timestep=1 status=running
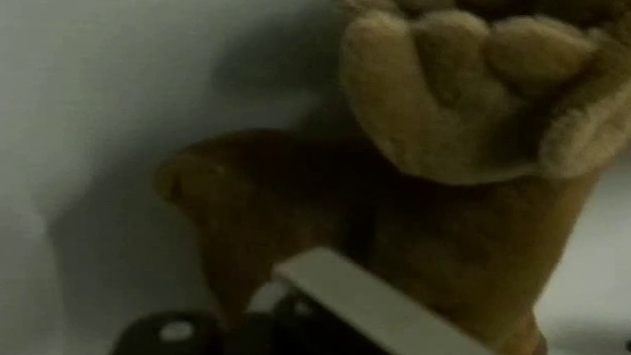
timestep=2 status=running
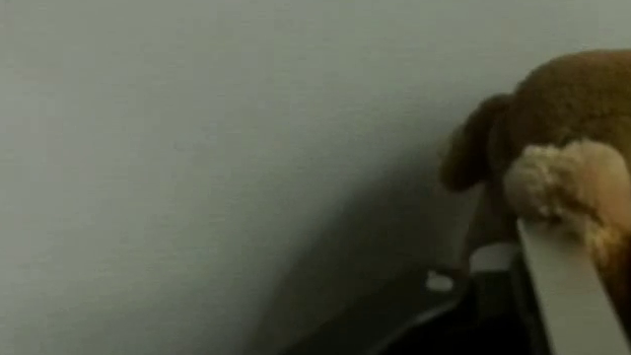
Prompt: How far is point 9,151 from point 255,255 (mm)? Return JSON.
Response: {"value_mm": 72}

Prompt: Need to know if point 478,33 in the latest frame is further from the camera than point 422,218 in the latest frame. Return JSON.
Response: {"value": false}

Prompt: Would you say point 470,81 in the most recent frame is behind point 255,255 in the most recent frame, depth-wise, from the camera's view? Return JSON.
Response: {"value": false}

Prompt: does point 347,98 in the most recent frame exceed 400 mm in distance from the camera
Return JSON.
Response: {"value": false}

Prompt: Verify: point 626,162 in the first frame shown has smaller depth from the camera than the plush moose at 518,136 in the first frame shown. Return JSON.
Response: {"value": false}

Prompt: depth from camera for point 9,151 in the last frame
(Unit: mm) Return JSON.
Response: {"value_mm": 213}

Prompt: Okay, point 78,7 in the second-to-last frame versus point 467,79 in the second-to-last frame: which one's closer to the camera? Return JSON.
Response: {"value": "point 467,79 in the second-to-last frame"}

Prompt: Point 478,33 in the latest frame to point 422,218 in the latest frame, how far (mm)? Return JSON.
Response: {"value_mm": 60}

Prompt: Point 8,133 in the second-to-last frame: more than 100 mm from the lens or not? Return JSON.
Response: {"value": true}

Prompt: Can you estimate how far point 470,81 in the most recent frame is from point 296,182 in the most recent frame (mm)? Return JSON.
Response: {"value_mm": 58}

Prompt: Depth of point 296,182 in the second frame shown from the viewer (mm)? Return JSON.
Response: {"value_mm": 217}

